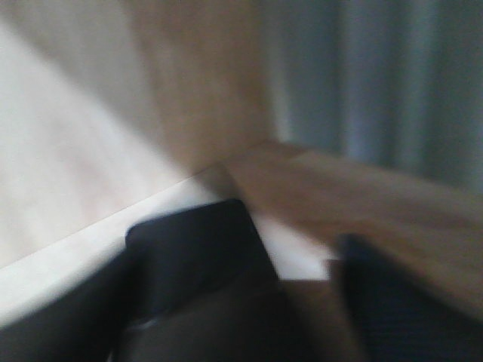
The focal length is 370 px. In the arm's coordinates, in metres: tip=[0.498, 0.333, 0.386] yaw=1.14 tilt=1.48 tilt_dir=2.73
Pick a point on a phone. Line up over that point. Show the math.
Phone: pixel (195, 250)
Going straight down, the gripper lands: below the picture
Error right in the picture ≈ -0.037 m
Error up in the picture ≈ 0.078 m
Picture right, in the arm's axes = (cos(yaw), sin(yaw)) = (cos(1.14), sin(1.14)) = (0.418, 0.909)
Picture up, in the arm's axes = (-sin(yaw), cos(yaw)) = (-0.909, 0.418)
Move = error right × picture right + error up × picture up = -0.037 × (0.418, 0.909) + 0.078 × (-0.909, 0.418) = (-0.086, -0.001) m
Target = tip + move = (0.498, 0.333) + (-0.086, -0.001) = (0.412, 0.332) m
Distance to move = √((-0.086)² + (-0.001)²) = 0.086 m
Lined up before the move (within 0.02 m)? 0.086 ≥ 0.02, so no
